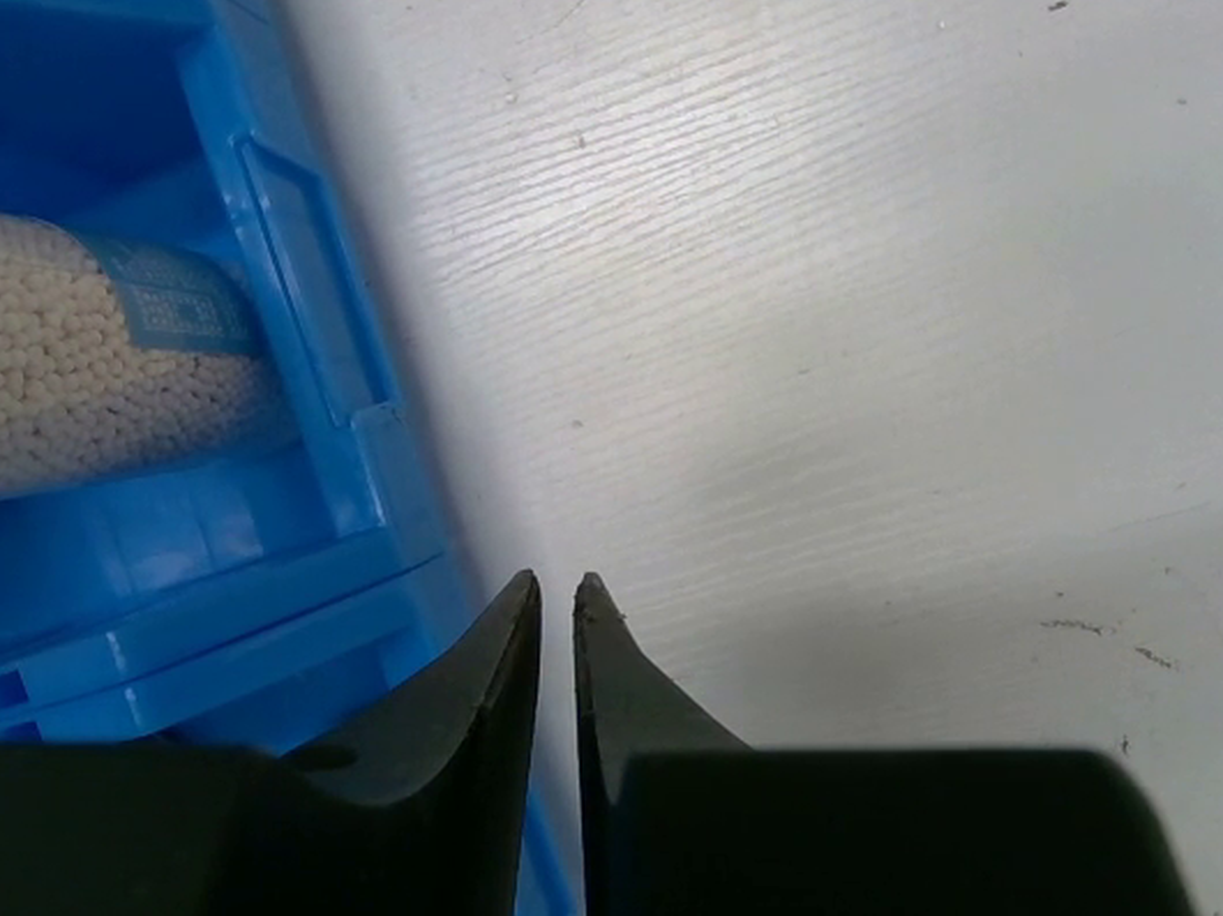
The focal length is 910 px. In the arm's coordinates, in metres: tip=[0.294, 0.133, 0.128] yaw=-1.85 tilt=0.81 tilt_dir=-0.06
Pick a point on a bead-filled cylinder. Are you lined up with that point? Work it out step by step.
Bead-filled cylinder: pixel (65, 368)
Spot straight below the gripper: (665, 512)
Error right in the image ~ -0.096 m
Error up in the image ~ 0.038 m
Image right, in the arm's axes = (cos(yaw), sin(yaw)) = (cos(-1.85), sin(-1.85)) = (-0.276, -0.961)
Image up, in the arm's axes = (-sin(yaw), cos(yaw)) = (0.961, -0.276)
Move = error right * image right + error up * image up = -0.096 * (-0.276, -0.961) + 0.038 * (0.961, -0.276) = (0.063, 0.082) m
Target = tip + move = (0.294, 0.133) + (0.063, 0.082) = (0.357, 0.215) m
Distance to move = sqrt(0.063**2 + 0.082**2) = 0.103 m
Lined up (within 0.02 m)? 0.103 >= 0.02, so no
